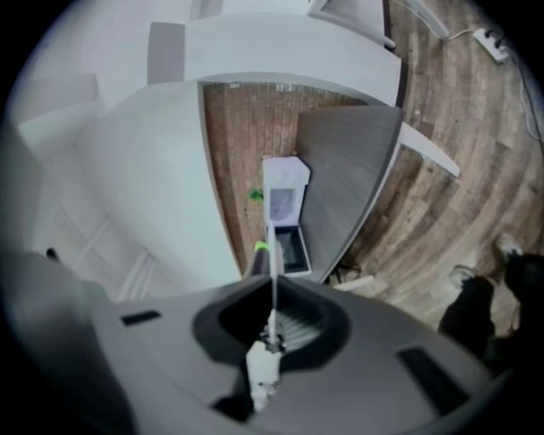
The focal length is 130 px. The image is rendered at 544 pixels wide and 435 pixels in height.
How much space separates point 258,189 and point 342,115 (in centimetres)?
87.5

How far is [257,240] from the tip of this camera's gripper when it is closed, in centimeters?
148.4

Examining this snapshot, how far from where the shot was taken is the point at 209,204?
3.368 ft

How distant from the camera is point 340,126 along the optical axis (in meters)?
0.351

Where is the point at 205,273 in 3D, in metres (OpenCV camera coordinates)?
(-1.122, 0.968, 1.839)

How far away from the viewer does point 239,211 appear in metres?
1.258

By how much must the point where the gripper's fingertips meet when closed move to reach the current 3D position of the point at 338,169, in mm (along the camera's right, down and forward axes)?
(232, -211, 297)

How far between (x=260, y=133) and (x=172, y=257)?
1.943 meters

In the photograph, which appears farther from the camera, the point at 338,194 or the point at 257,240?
the point at 257,240

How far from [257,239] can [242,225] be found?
27.7 centimetres

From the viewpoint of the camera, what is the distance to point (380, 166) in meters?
0.230

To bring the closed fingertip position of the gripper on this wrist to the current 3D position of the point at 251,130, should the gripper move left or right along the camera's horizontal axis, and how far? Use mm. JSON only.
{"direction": "left", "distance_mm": 156}

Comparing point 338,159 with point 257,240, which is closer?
point 338,159

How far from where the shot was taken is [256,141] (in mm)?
866

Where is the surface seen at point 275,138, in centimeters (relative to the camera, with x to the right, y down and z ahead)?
(1.4, -56.5, 85.9)

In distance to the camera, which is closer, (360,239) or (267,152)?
(267,152)

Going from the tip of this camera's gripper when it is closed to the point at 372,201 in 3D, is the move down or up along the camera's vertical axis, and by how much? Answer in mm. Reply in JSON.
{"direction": "up", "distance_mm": 87}

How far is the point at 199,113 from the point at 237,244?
1.409m

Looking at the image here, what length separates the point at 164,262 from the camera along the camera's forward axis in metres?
1.637

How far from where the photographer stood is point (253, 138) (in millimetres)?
850

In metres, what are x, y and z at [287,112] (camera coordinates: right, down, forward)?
(0.095, -0.710, 0.747)

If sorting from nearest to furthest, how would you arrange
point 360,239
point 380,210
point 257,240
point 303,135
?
1. point 303,135
2. point 380,210
3. point 360,239
4. point 257,240

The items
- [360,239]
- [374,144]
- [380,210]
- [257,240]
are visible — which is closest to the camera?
[374,144]

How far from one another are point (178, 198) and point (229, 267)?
1.178 m

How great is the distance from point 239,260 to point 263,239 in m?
0.628

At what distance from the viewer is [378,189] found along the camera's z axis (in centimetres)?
25.4

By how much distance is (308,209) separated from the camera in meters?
0.734
